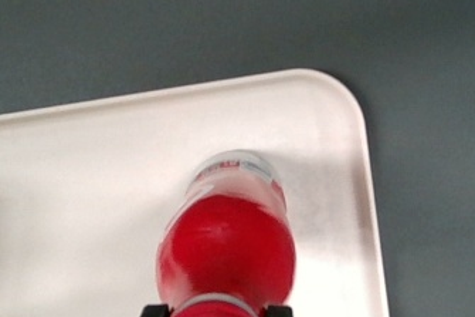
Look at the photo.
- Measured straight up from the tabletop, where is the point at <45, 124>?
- About 0.0in.
